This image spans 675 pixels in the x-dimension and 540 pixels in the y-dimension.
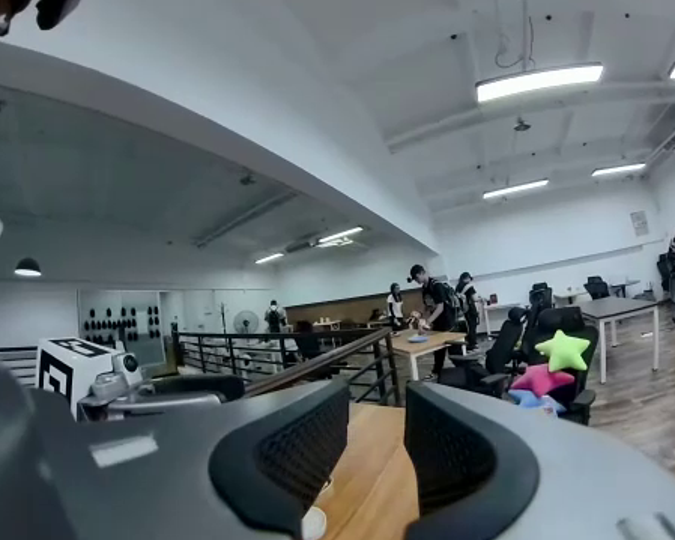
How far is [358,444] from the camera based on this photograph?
0.725 m

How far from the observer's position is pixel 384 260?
5.643 m

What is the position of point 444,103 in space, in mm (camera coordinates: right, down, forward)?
(1287, -2166, 2313)

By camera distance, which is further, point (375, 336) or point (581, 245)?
point (581, 245)

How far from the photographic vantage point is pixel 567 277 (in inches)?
136.60

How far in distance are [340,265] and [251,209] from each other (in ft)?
8.650

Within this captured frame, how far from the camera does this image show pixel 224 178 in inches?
137.68

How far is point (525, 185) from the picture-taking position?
300.6 centimetres

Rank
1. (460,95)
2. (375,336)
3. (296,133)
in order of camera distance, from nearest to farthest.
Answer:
(296,133) < (375,336) < (460,95)

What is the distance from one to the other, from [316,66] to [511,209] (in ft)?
16.325

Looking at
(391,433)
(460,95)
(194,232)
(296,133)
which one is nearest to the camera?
(391,433)

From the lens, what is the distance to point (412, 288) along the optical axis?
5579mm

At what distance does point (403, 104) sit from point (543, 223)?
4188 mm

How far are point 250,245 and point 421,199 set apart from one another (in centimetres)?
463.8

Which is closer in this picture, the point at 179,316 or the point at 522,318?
the point at 522,318

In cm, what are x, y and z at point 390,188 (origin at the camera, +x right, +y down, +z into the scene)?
(65.2, -104.6, 275.1)

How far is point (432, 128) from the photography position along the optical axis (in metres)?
2.620

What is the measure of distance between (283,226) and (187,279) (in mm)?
2819

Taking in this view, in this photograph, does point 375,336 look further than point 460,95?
No

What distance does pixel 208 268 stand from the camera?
5.766 meters

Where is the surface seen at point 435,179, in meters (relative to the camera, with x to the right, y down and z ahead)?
(1.909, -1.831, 4.082)

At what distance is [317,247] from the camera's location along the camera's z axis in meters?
6.155

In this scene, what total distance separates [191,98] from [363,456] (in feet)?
5.227
